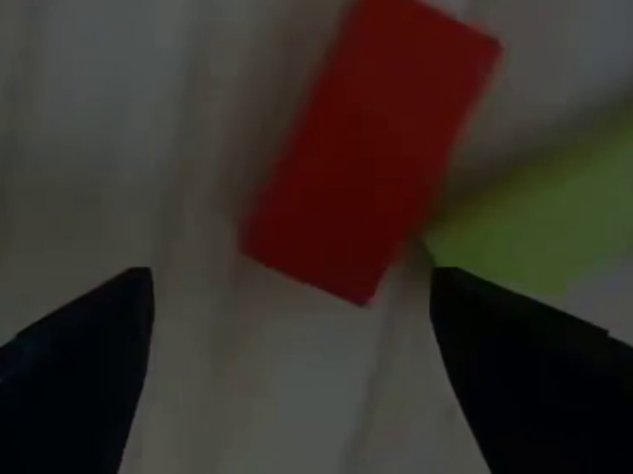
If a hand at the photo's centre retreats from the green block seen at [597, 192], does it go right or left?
Left

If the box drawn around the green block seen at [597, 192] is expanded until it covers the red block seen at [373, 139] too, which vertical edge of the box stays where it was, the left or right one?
Right

